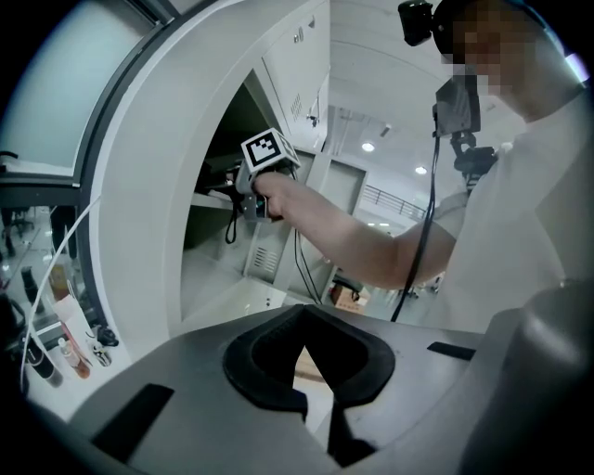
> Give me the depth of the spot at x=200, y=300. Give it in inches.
9.8 in
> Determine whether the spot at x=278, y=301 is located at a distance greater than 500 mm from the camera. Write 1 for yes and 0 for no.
1
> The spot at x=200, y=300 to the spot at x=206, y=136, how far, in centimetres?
30.0 cm
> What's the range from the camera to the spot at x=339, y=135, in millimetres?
4502 mm
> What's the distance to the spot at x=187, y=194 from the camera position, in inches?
5.5 in
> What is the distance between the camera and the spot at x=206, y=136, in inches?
5.1 in
